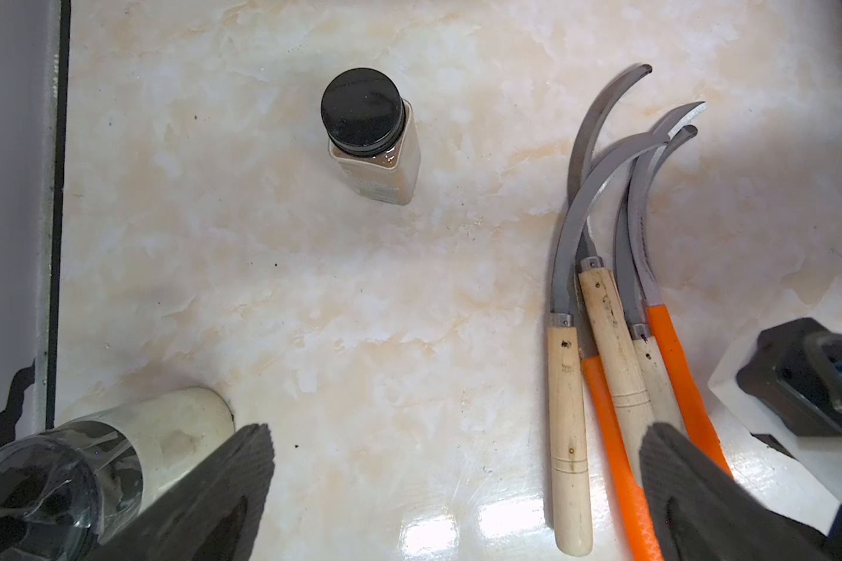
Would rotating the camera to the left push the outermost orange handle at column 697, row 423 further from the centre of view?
yes

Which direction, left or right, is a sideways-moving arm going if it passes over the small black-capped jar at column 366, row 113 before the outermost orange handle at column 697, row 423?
right

